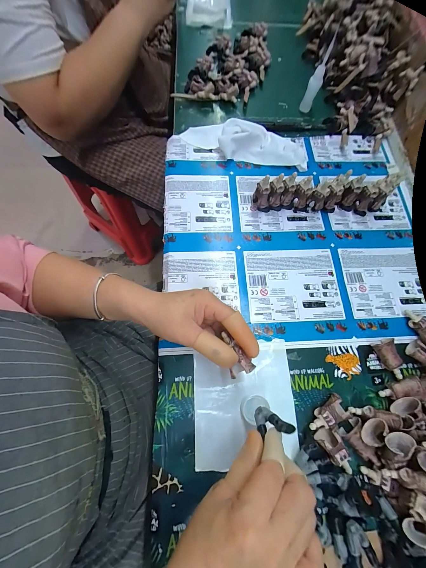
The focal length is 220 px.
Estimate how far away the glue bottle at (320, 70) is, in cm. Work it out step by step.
Edges: (338, 27), (299, 110)
True span ≈ 16.1 cm
Span in pixels = √((338 − 299)² + (110 − 27)²) = 92 px
Depth = focal length × true span ÷ span in pixels = 220 × 16.1 ÷ 92 = 38.5 cm
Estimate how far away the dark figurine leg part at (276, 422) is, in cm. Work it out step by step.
Edges: (256, 427), (295, 427)
True span ≈ 3.9 cm
Span in pixels = 295 − 256 = 39 px
Depth = focal length × true span ÷ span in pixels = 220 × 3.9 ÷ 39 = 22.0 cm
